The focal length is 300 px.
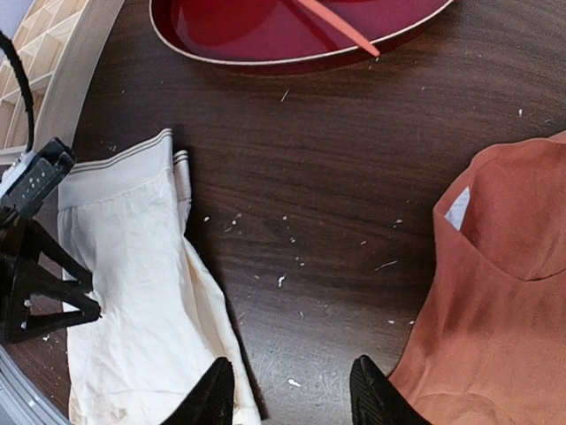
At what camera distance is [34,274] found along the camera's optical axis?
0.146m

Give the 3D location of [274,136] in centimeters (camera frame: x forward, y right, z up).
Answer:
(19.7, -0.8, 4.9)

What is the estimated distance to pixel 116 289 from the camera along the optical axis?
211mm

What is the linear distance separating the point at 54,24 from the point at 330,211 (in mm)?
425

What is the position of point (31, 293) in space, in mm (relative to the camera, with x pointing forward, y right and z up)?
(144, -169, -55)

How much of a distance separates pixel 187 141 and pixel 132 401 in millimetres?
225

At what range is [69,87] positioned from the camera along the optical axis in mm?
244

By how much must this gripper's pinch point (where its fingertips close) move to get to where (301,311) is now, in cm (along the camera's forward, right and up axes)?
(8.5, 0.7, -0.7)

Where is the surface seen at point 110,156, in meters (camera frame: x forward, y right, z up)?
(0.240, -0.161, 0.050)

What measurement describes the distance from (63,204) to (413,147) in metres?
0.294

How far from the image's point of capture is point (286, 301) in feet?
0.592

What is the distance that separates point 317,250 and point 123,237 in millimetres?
151

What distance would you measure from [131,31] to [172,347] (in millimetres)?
322

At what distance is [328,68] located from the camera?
190 mm

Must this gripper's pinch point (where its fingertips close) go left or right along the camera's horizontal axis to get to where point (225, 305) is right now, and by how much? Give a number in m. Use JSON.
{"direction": "left", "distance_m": 0.043}

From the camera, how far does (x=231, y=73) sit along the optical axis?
215mm

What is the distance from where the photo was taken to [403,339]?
15.8 cm

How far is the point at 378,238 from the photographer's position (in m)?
0.171

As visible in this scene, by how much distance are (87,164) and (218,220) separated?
0.479 feet

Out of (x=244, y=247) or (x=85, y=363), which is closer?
(x=244, y=247)

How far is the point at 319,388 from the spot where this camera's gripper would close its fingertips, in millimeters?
97

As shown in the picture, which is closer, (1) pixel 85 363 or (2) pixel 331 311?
(2) pixel 331 311

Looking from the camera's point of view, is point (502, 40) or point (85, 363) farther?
point (85, 363)

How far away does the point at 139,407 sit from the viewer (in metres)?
0.196

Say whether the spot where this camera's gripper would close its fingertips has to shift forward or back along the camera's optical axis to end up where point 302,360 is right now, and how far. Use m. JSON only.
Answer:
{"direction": "forward", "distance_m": 0.081}
